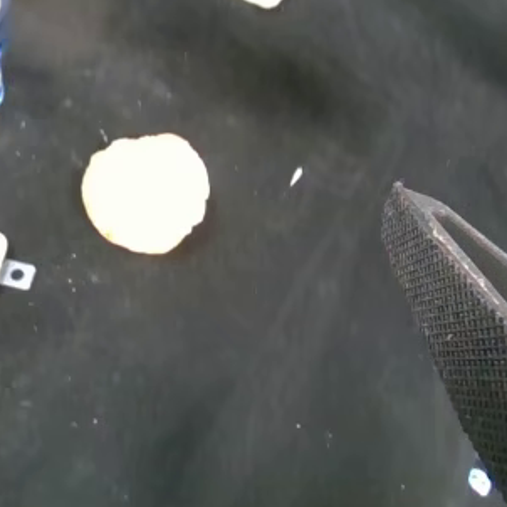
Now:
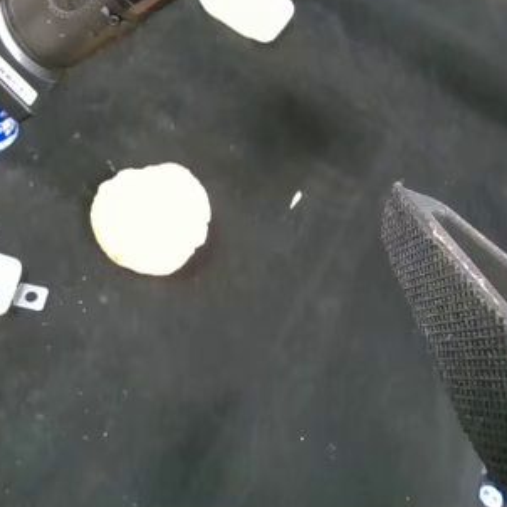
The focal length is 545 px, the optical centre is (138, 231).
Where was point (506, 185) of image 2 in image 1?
out of view
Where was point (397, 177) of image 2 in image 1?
[399, 154]
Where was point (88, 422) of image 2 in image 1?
[77, 408]
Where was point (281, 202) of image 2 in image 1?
[281, 178]
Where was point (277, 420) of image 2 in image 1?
[273, 407]
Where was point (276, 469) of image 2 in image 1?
[271, 457]
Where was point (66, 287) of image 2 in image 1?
[54, 265]
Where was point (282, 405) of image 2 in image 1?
[279, 391]
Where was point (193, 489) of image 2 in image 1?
[186, 478]
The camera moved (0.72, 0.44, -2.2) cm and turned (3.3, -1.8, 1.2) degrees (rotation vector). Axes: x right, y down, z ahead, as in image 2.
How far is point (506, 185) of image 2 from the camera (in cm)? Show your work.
In image 1: out of view, so can't triangulate
Estimated depth ≈ 49.7 cm
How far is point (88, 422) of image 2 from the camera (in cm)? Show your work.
In image 1: (77, 408)
Lens distortion: small
Corrected for the turn = (77, 408) rotated by (-3.3, 1.8, -1.2) degrees = (97, 444)
Parallax in y = 444 - 422 = 22 px
Pixels from centre = 444 - 231 = 213 px
Depth = (focal length · move down - pixels from centre · move ahead) / parallax = (545 · 0.44 - 213 · (-2.2)) / 22 = (239.8 - (-468.6)) / 22 = 708.4 / 22 = 32.2 cm
